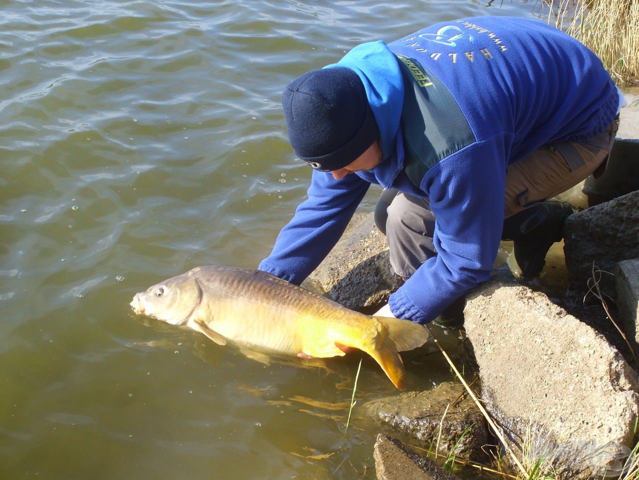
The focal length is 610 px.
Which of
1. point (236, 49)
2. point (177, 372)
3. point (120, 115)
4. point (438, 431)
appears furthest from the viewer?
point (236, 49)

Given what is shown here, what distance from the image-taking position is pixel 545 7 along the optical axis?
1002 centimetres

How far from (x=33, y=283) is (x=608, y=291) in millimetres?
3840

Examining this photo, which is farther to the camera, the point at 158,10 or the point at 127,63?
the point at 158,10

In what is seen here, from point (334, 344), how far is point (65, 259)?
88.0 inches

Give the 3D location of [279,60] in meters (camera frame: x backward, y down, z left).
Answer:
(-7.56, -2.23, 0.49)

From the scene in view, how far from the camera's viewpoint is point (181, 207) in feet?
16.6

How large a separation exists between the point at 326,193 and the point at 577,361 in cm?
162

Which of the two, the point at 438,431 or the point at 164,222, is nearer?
the point at 438,431

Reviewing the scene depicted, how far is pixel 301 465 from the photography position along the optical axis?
122 inches

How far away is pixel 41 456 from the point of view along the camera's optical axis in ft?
10.1

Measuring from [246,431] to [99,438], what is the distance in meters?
0.77

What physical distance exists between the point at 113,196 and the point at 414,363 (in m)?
2.85

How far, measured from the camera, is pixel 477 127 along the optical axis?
2.61 m

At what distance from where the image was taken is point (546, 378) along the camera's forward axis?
2932 millimetres

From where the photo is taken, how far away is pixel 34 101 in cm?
596

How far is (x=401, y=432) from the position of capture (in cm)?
321

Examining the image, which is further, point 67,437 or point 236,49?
point 236,49

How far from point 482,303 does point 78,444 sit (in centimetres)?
225

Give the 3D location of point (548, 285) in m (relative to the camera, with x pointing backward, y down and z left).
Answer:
(-4.35, 0.33, -1.64)

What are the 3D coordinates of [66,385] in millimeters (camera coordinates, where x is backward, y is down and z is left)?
(-3490, 835, 1451)

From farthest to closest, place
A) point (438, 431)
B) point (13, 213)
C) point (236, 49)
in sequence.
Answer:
point (236, 49) > point (13, 213) > point (438, 431)

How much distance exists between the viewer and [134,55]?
23.1 ft
